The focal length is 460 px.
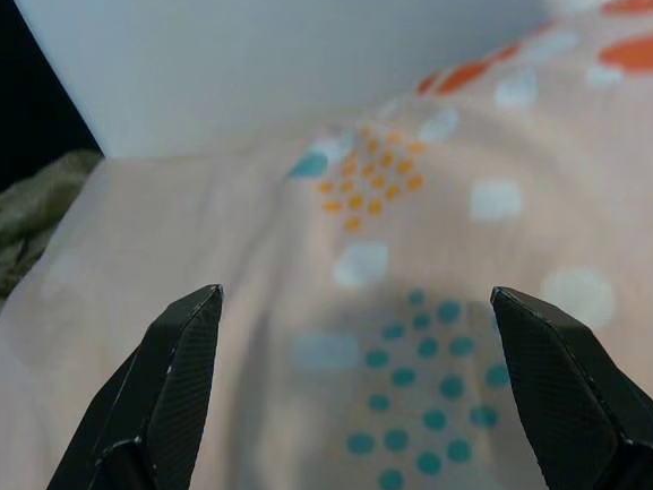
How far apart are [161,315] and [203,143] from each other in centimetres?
30.7

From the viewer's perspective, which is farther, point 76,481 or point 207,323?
point 207,323

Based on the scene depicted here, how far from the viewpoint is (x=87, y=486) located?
6.1 centimetres

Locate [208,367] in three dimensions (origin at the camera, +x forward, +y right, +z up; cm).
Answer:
(10.1, -2.6, -2.7)

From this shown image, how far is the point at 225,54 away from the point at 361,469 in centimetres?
30.4

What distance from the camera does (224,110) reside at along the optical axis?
365 mm

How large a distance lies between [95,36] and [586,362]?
0.374 meters

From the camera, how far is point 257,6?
31.6cm

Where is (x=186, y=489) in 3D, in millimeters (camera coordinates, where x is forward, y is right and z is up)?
(88, -27, -47)

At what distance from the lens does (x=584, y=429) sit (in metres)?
0.076

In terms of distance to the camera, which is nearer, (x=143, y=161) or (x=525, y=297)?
(x=525, y=297)

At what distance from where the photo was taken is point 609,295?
0.397ft

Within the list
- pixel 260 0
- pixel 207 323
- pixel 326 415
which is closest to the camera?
pixel 207 323

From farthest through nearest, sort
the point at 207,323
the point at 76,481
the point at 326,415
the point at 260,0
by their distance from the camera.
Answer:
the point at 260,0, the point at 326,415, the point at 207,323, the point at 76,481

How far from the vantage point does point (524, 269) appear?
13.3 cm

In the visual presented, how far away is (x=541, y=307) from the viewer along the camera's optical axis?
0.095m

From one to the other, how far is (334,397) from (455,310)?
1.84 inches

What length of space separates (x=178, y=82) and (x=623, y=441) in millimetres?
362

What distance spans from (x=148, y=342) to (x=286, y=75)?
0.297 m

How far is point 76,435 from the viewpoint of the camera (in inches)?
2.68

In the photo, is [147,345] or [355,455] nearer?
[147,345]

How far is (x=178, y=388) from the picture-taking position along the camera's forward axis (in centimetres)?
8.0

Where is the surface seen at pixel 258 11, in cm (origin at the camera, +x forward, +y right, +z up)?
(31.8, -4.8, 16.3)
